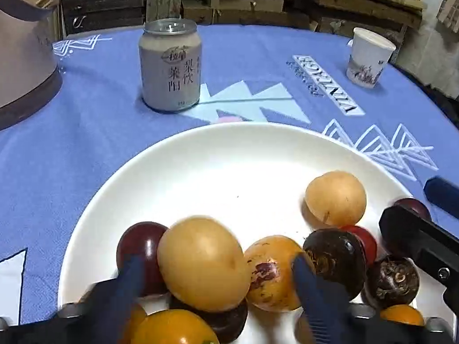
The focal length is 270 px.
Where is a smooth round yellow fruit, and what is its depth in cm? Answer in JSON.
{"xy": [203, 263], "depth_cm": 10.9}
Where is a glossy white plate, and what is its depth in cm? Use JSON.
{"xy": [216, 168], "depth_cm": 21.0}
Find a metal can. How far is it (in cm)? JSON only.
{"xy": [170, 64], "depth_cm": 23.9}
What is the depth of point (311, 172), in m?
0.22
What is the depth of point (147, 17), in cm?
105.6
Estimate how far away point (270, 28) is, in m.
0.50
